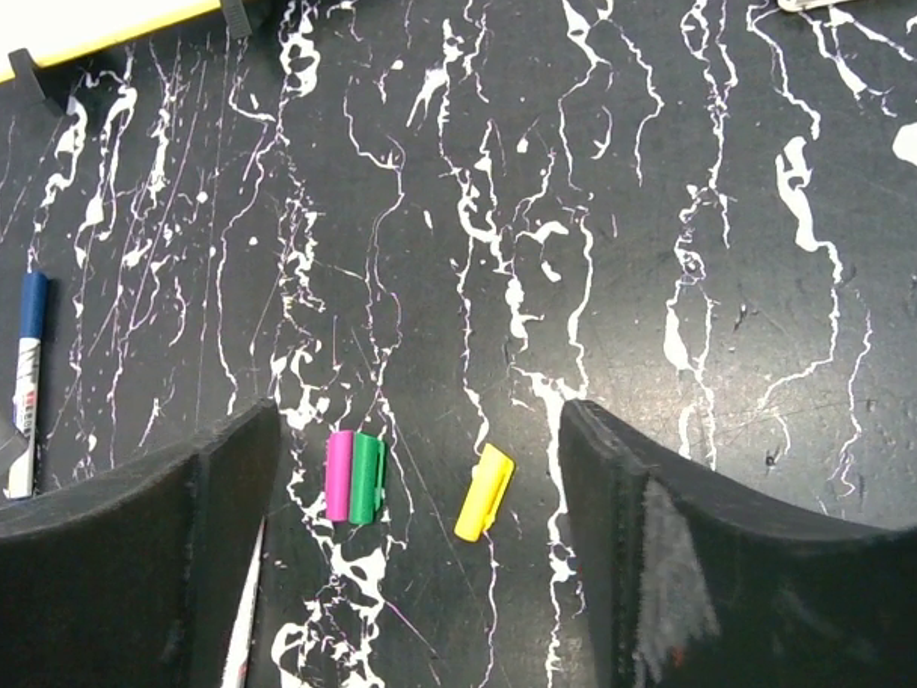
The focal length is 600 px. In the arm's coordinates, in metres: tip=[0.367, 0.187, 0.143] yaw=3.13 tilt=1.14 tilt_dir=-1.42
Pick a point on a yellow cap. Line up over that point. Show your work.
Yellow cap: at (495, 469)
Going straight down, the gripper lands at: (517, 443)
Gap right in the picture ≈ -0.008 m
Gap up in the picture ≈ -0.012 m
Picture right, in the arm's axes = (cos(yaw), sin(yaw)) = (cos(3.13), sin(3.13)) = (-1.000, 0.012)
Picture up, in the arm's axes = (-sin(yaw), cos(yaw)) = (-0.012, -1.000)
Move = gap right × picture right + gap up × picture up = -0.008 × (-1.000, 0.012) + (-0.012) × (-0.012, -1.000) = (0.008, 0.012) m
New position = tip + move = (0.367, 0.187) + (0.008, 0.012) = (0.375, 0.199) m
Length of the move = √(0.008² + 0.012²) = 0.014 m
Already lined up (within 0.02 m)? 0.014 < 0.02, so yes
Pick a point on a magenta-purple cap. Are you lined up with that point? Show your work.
Magenta-purple cap: at (340, 442)
Going straight down, the gripper lands at: (517, 443)
Gap right in the picture ≈ -0.083 m
Gap up in the picture ≈ 0.001 m
Picture right, in the arm's axes = (cos(yaw), sin(yaw)) = (cos(3.13), sin(3.13)) = (-1.000, 0.012)
Picture up, in the arm's axes = (-sin(yaw), cos(yaw)) = (-0.012, -1.000)
Move = gap right × picture right + gap up × picture up = -0.083 × (-1.000, 0.012) + 0.001 × (-0.012, -1.000) = (0.083, -0.002) m
New position = tip + move = (0.367, 0.187) + (0.083, -0.002) = (0.450, 0.185) m
Length of the move = √(0.083² + (-0.002)²) = 0.083 m
Lined up (within 0.02 m)? 0.083 ≥ 0.02, so no
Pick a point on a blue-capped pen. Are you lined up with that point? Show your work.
Blue-capped pen: at (35, 281)
Going straight down, the gripper lands at: (517, 443)
Gap right in the picture ≈ -0.289 m
Gap up in the picture ≈ 0.102 m
Picture right, in the arm's axes = (cos(yaw), sin(yaw)) = (cos(3.13), sin(3.13)) = (-1.000, 0.012)
Picture up, in the arm's axes = (-sin(yaw), cos(yaw)) = (-0.012, -1.000)
Move = gap right × picture right + gap up × picture up = -0.289 × (-1.000, 0.012) + 0.102 × (-0.012, -1.000) = (0.288, -0.105) m
New position = tip + move = (0.367, 0.187) + (0.288, -0.105) = (0.655, 0.082) m
Length of the move = √(0.288² + (-0.105)²) = 0.307 m
Lined up (within 0.02 m)? 0.307 ≥ 0.02, so no
